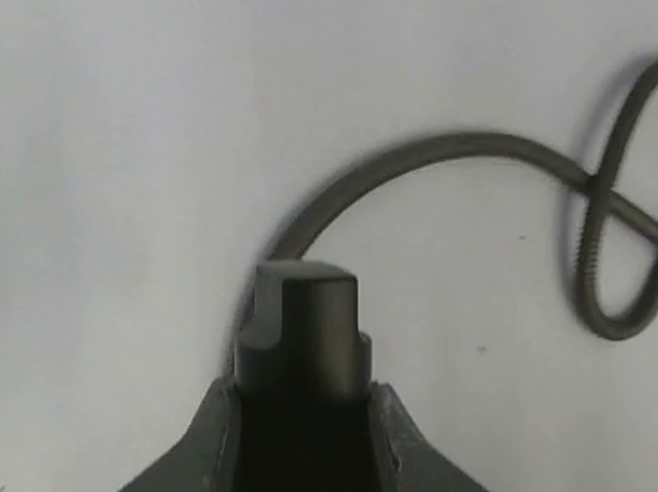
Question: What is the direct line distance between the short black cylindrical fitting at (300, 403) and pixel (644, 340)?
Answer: 16.8 in

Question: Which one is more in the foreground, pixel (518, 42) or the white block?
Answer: Not in view

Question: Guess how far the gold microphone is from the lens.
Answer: Gold microphone not found

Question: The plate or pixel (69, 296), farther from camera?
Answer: Plate not visible

